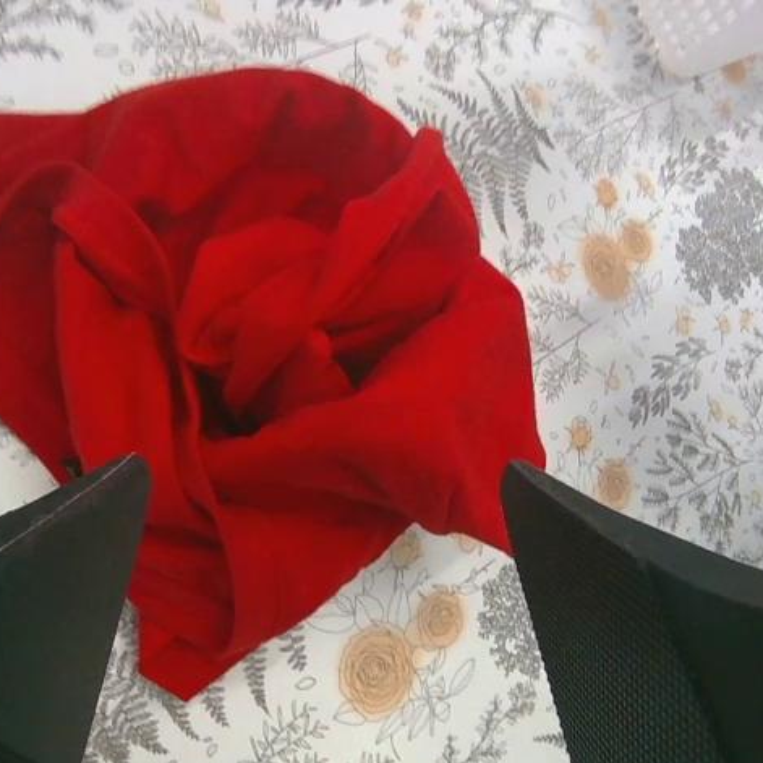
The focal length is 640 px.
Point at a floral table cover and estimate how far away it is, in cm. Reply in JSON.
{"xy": [689, 287], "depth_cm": 44.9}
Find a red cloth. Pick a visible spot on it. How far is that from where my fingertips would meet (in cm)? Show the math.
Where the fingertips would meet: pixel (320, 471), depth ~ 14.9 cm
Red cloth: pixel (221, 276), depth ~ 20.6 cm
Forward = object depth - fingertip depth = 20.6 - 14.9 = 5.7 cm
Right of the fingertips ~ -3.3 cm
Down from the fingertips ~ -5.6 cm
Distance = sqrt(forward**2 + right**2 + down**2) = sqrt(5.7**2 + (-3.3)**2 + (-5.6)**2) = 8.6 cm
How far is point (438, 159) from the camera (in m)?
0.21
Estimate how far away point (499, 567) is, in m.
0.33
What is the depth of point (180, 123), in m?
0.24
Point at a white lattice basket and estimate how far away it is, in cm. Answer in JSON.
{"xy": [700, 33], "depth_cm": 44.7}
